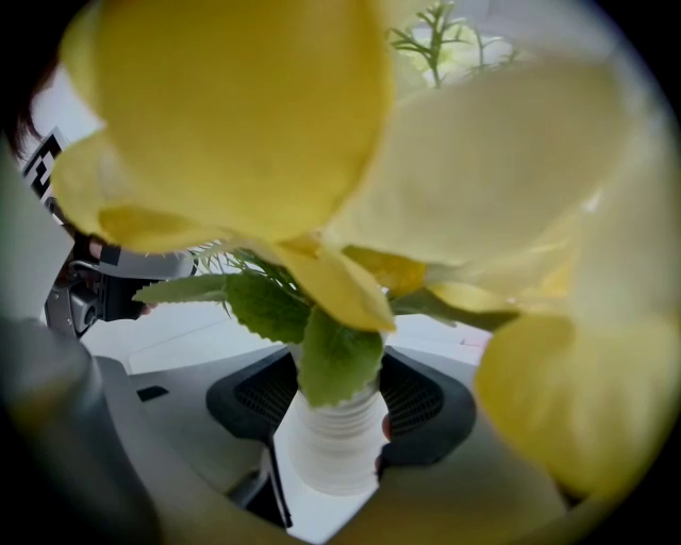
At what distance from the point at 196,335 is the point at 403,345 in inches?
24.58

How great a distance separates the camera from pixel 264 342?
1.331ft

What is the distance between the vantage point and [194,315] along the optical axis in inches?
14.99

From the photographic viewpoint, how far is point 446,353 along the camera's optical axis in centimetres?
41.1

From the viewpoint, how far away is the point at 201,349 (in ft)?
1.015

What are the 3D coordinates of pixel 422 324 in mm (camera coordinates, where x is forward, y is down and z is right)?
(494, 179, 275)

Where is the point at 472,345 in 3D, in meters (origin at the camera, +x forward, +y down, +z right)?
(0.433, 0.256, 0.453)

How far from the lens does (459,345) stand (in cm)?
44.9

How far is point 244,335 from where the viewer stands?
0.415 metres

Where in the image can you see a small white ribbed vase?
(334, 438)

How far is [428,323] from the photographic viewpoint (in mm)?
488

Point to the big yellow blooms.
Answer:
(245,118)

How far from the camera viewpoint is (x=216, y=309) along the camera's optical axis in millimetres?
456
